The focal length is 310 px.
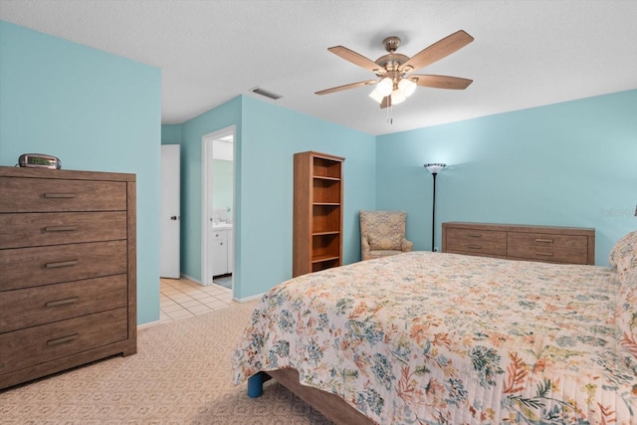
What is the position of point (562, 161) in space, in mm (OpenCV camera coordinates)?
(2887, -600, 3658)

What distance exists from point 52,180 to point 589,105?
5044mm

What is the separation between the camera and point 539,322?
1.18m

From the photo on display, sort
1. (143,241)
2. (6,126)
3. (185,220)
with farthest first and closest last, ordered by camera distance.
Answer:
(185,220) > (143,241) > (6,126)

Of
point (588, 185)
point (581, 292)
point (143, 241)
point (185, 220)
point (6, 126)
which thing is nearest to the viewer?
point (581, 292)

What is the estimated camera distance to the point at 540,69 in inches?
108

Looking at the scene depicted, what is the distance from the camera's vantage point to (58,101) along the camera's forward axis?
2.35 m

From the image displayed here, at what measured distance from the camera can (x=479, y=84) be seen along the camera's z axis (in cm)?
311

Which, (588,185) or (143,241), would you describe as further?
(588,185)

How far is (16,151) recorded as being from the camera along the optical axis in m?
2.19

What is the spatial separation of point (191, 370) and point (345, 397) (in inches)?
53.0

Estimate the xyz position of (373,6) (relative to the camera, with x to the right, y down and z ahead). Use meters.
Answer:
(0.34, -1.27, 1.90)

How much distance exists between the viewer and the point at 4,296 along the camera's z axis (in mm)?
1813

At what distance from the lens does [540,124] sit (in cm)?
378

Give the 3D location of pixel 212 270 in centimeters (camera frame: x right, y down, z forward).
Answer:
(-156, 85, 454)

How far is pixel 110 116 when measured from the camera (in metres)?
2.60

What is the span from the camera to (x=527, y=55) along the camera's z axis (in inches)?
98.1

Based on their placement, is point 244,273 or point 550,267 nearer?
point 550,267

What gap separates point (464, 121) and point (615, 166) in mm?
1752

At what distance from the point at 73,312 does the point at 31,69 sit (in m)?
1.77

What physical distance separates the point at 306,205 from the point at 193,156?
1.92 metres

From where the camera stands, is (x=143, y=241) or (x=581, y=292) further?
(x=143, y=241)

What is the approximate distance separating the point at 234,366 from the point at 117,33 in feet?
8.05
